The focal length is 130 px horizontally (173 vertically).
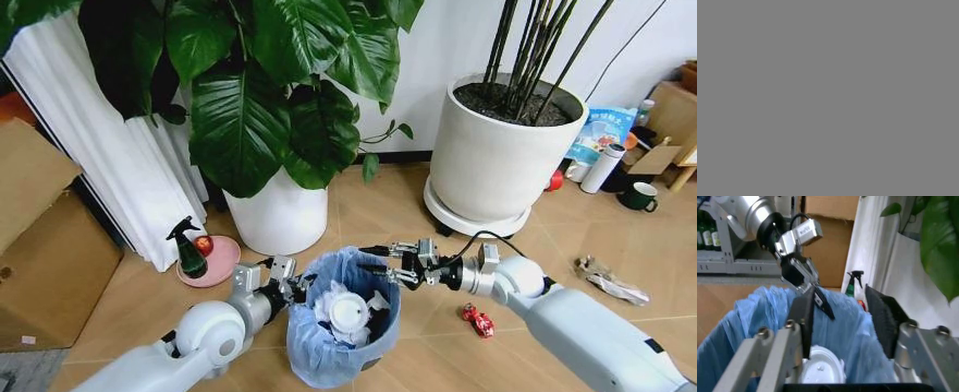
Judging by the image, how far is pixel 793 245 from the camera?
0.249 meters

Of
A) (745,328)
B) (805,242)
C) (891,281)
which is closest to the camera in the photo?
(745,328)

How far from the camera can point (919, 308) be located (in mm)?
412

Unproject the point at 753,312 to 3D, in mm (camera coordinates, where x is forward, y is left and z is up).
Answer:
(213, 120, -21)

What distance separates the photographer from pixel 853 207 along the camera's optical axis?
0.822 meters

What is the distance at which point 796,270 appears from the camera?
24.5 centimetres

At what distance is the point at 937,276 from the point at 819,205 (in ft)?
2.224

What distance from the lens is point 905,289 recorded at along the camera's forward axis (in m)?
0.442

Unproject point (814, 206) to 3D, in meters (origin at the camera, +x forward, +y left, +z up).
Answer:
(0.777, 0.078, 0.393)

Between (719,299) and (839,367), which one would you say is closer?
(839,367)

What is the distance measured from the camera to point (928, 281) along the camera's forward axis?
0.378 metres

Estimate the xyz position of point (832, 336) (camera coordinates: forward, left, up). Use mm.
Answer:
(285, -11, -66)

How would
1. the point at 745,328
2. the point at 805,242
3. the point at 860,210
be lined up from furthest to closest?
the point at 860,210
the point at 805,242
the point at 745,328

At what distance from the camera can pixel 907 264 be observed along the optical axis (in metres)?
0.431

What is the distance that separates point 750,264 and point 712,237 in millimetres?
411

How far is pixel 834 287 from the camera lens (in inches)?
41.95

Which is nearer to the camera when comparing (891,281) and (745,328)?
(745,328)

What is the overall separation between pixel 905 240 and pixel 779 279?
0.884 metres

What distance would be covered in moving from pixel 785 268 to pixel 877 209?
62.8 centimetres

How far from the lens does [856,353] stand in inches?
9.80

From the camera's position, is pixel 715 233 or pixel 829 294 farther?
pixel 715 233

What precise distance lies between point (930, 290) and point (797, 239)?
1.261 ft

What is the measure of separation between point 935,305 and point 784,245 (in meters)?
0.423
